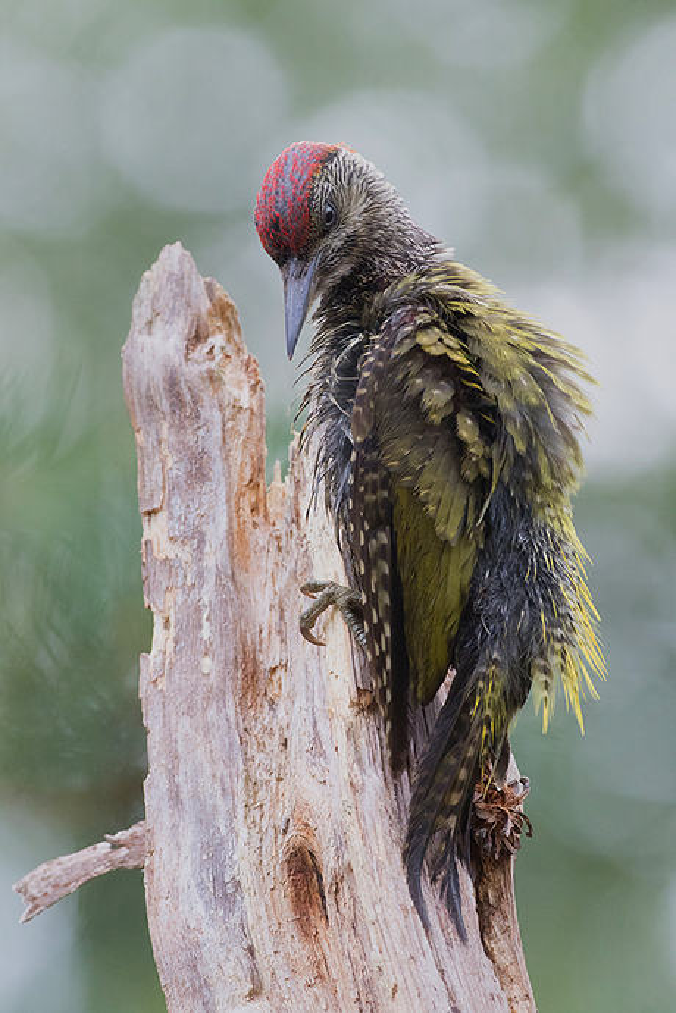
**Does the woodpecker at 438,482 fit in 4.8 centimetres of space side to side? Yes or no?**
no

